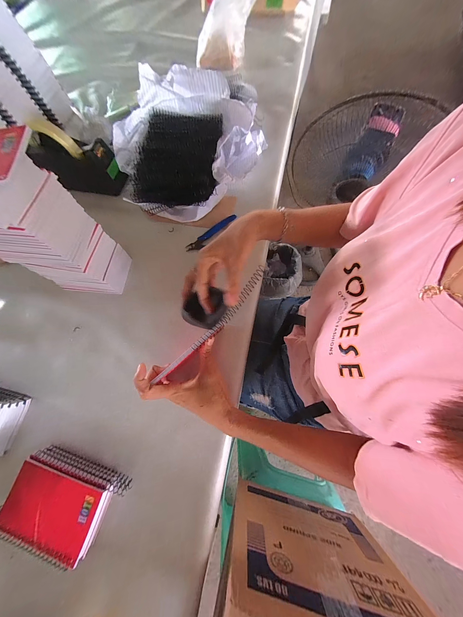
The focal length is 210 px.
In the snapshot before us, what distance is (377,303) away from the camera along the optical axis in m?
0.210

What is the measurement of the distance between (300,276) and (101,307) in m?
0.753

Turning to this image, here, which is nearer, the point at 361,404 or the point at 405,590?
the point at 361,404

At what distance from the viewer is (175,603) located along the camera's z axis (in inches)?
10.23

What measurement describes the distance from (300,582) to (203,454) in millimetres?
200

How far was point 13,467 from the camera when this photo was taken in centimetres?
33.1

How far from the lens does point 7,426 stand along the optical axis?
1.095 feet

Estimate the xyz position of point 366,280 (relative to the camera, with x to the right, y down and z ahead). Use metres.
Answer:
(0.154, -0.032, 0.236)

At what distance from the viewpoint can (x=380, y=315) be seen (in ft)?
0.662

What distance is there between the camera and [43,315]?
41.3cm

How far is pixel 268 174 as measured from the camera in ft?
1.563

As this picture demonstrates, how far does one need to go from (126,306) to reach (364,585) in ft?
1.889

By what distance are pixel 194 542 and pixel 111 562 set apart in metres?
0.113

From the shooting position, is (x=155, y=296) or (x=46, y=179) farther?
(x=155, y=296)

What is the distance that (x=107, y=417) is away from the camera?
13.46 inches

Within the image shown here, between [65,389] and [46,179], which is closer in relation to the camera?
[46,179]

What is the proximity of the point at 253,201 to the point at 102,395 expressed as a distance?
48.5 cm

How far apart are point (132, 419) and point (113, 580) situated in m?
0.188

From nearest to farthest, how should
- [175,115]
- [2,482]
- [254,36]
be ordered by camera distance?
[2,482] < [175,115] < [254,36]

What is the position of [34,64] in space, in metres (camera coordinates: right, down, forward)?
(-0.466, -0.578, 0.488)

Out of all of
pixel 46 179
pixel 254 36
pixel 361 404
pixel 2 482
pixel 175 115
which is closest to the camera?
pixel 361 404

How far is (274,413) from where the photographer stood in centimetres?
50.7

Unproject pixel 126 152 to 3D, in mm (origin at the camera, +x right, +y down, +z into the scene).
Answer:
(-230, -340, 450)
